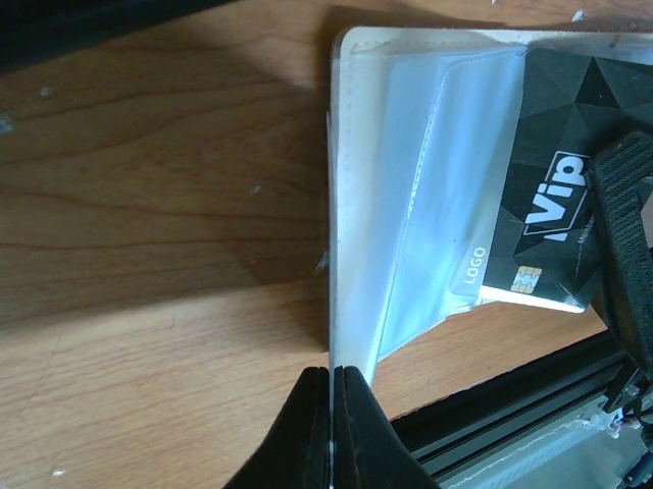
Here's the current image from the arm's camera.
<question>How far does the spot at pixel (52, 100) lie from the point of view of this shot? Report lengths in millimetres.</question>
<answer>70 mm.</answer>
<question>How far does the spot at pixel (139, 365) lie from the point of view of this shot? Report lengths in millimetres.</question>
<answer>106 mm.</answer>
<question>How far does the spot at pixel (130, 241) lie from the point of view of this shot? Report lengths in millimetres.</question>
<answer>89 mm.</answer>
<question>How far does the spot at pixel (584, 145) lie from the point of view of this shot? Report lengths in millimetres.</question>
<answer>125 mm.</answer>
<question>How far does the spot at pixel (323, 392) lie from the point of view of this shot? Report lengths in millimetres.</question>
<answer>81 mm.</answer>
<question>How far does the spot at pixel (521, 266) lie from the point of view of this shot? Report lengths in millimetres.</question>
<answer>146 mm.</answer>
